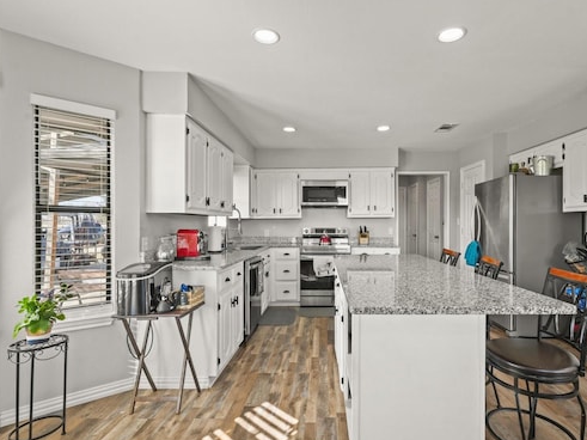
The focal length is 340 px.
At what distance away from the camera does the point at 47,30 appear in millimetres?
2331

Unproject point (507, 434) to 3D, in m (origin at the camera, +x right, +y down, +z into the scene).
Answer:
(1.26, 1.26, 1.83)

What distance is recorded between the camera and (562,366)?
4.40 ft

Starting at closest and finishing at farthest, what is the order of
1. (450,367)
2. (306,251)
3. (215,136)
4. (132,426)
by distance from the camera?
1. (450,367)
2. (132,426)
3. (215,136)
4. (306,251)

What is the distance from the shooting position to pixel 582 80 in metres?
2.67

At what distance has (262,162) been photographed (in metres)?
5.60

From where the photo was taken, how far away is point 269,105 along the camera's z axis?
3542 millimetres

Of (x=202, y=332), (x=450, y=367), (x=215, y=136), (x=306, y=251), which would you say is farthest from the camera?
(x=306, y=251)

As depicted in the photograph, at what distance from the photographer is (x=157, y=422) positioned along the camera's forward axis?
7.16ft

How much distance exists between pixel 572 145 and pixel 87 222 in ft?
14.2

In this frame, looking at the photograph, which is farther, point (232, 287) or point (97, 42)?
point (232, 287)

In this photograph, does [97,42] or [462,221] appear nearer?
[97,42]

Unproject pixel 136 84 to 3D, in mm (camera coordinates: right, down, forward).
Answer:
(-1191, -1045, 2805)

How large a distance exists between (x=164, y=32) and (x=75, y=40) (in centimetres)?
62

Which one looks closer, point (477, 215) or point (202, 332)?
point (202, 332)

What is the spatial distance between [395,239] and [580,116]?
3004 mm

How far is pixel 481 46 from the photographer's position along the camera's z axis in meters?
2.23

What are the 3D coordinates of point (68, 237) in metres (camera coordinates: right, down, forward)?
(-1.53, 0.13, 2.51)

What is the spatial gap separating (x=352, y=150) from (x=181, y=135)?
10.4ft

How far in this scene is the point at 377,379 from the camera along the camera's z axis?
4.82 feet

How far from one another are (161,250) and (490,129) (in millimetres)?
4071

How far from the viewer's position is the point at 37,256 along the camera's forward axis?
2411 millimetres

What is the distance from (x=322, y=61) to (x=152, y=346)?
8.19 ft
